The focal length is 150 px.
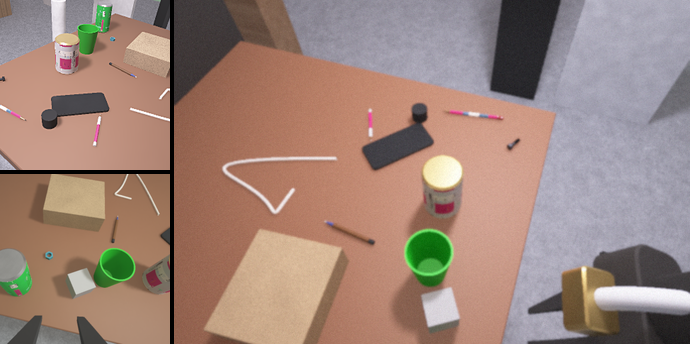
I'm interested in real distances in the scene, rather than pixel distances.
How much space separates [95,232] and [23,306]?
0.294m

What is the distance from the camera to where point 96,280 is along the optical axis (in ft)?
1.256

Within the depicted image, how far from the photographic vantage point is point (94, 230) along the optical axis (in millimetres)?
472

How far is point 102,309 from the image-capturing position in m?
0.375

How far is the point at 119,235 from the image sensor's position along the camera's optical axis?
0.489 metres

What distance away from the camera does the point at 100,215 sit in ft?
1.406

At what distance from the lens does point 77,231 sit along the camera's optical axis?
1.518 ft

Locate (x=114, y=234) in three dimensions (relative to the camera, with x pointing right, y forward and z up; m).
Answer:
(0.089, 0.476, 0.073)

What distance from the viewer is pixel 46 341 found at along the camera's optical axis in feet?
3.453

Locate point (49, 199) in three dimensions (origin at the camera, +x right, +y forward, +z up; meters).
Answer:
(-0.099, 0.417, 0.169)

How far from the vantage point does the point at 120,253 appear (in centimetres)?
35.9

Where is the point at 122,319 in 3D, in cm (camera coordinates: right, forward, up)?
(8.8, 37.6, -14.4)

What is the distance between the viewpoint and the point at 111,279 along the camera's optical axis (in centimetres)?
32.0
